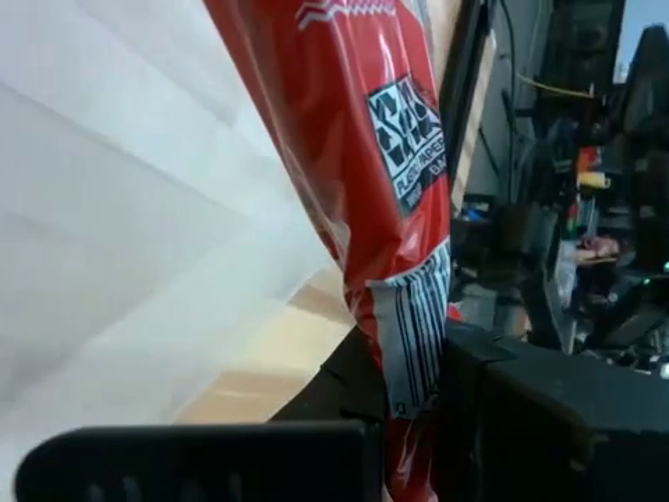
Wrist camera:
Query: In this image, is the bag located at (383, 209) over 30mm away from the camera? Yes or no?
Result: Yes
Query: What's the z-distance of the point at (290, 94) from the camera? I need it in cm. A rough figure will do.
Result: Its depth is about 7cm.
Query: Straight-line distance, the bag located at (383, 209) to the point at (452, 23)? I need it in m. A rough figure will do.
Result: I'd say 0.62m.
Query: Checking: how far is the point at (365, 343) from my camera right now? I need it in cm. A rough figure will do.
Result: It's roughly 8cm from the lens.
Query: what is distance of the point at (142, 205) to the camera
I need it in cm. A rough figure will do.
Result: About 24cm from the camera.
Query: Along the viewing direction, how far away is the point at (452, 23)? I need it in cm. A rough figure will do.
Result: I'd say 59cm.
